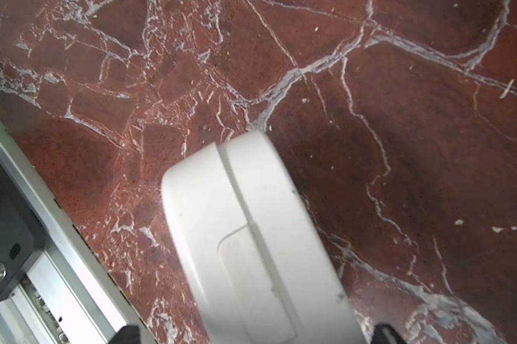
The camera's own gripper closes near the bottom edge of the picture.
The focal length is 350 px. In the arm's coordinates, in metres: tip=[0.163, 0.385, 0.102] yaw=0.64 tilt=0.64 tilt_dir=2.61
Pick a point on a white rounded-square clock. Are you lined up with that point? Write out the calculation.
White rounded-square clock: pixel (259, 246)
Where the gripper would land if it went straight down: (254, 343)
Offset right in the picture ≈ 0.002 m
Offset up in the picture ≈ 0.024 m
Picture right, in the arm's axes = (cos(yaw), sin(yaw)) = (cos(0.64), sin(0.64)) = (0.802, 0.597)
Picture up, in the arm's axes = (-sin(yaw), cos(yaw)) = (-0.597, 0.802)
Move = offset right × picture right + offset up × picture up = 0.002 × (0.802, 0.597) + 0.024 × (-0.597, 0.802) = (-0.013, 0.020) m
New position = tip + move = (0.163, 0.385) + (-0.013, 0.020) = (0.150, 0.405) m
Length of the move = √((-0.013)² + 0.020²) = 0.024 m
Lined up (within 0.02 m)? 0.024 ≥ 0.02, so no
